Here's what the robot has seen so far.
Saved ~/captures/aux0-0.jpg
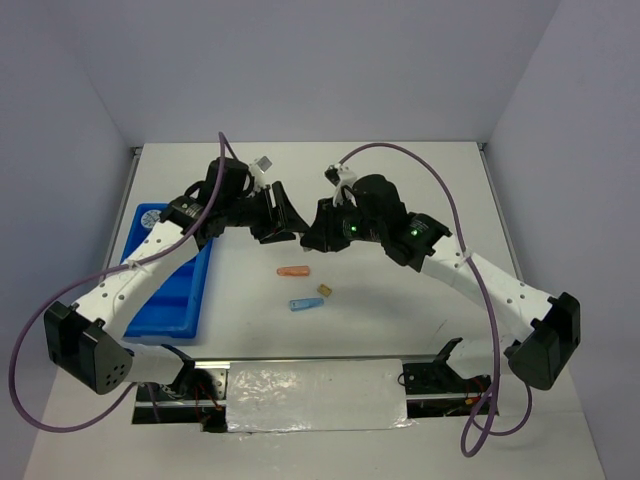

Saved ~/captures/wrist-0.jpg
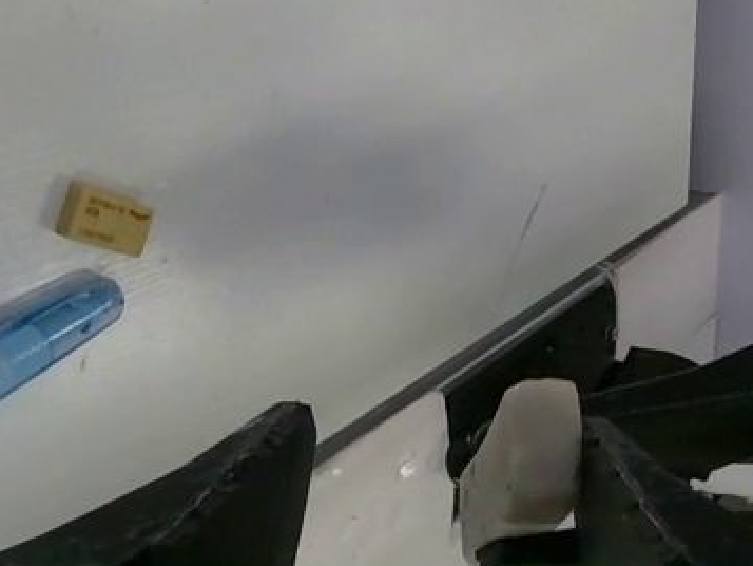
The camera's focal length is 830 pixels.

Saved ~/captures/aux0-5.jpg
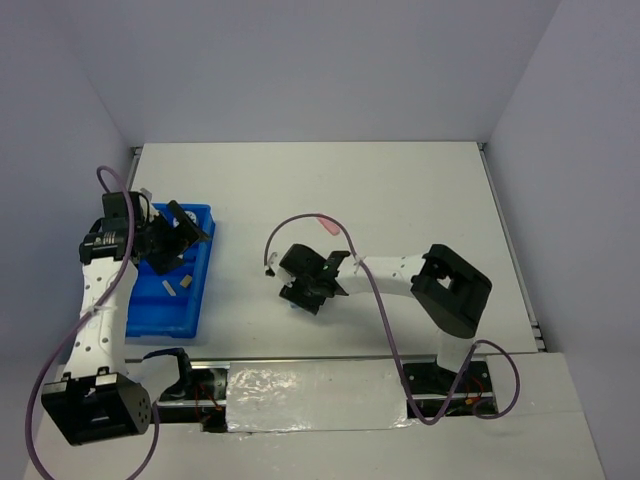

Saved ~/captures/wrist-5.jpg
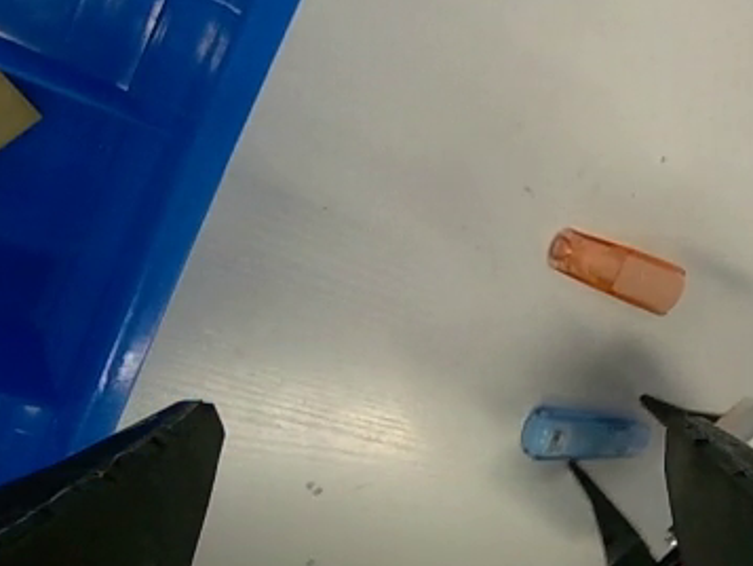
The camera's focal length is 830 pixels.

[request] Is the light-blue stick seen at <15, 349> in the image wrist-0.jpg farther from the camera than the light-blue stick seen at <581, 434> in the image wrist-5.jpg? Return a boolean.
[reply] false
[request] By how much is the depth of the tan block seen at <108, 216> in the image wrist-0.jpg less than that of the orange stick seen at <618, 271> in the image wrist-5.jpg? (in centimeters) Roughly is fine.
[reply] 6cm
